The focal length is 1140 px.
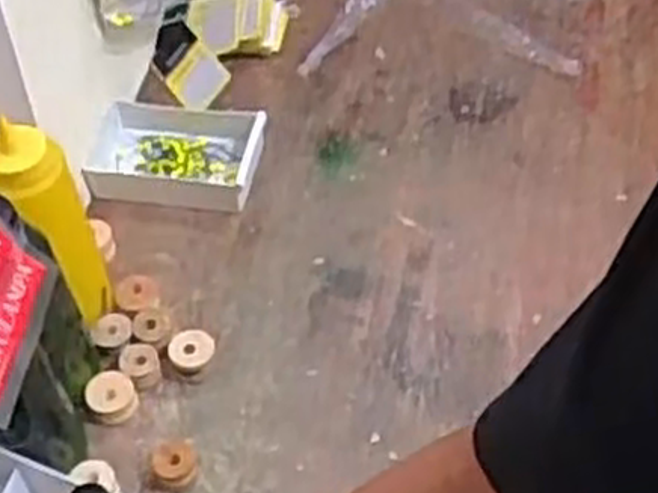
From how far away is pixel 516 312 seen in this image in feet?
2.887

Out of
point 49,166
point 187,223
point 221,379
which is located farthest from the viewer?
point 187,223

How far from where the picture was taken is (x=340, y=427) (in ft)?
2.679

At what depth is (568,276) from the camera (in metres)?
0.906

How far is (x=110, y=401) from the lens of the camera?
0.821 metres

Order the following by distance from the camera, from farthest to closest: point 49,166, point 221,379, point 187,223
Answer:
point 187,223, point 221,379, point 49,166

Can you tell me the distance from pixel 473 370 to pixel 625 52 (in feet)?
1.204

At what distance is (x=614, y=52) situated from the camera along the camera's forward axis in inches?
40.69

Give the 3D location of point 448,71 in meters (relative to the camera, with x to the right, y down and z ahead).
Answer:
(0.109, -0.159, 1.052)

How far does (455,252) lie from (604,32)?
29.4cm

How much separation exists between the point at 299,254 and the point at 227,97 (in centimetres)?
19.2

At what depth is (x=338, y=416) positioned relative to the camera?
82.2 cm

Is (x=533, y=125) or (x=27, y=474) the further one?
(x=533, y=125)

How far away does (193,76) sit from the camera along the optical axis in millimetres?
1035

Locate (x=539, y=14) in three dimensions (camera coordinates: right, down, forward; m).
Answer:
(0.199, -0.219, 1.090)

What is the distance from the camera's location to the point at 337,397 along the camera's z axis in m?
0.834

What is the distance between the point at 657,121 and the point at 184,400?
0.476 m

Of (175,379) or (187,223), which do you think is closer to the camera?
(175,379)

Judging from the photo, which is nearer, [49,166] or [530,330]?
[49,166]

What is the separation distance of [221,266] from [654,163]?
1.223ft

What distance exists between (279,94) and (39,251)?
370mm

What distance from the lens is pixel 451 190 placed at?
0.948 meters

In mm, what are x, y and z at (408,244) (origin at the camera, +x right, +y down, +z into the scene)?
(64, -1, 917)
